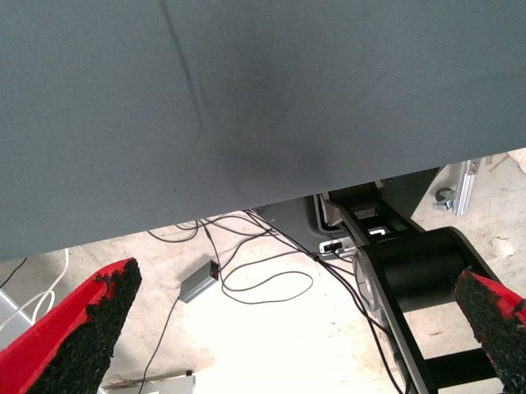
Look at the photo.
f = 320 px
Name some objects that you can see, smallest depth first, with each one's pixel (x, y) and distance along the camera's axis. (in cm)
black cable: [354, 295]; 63.9 cm
grey power adapter: [208, 274]; 147.7 cm

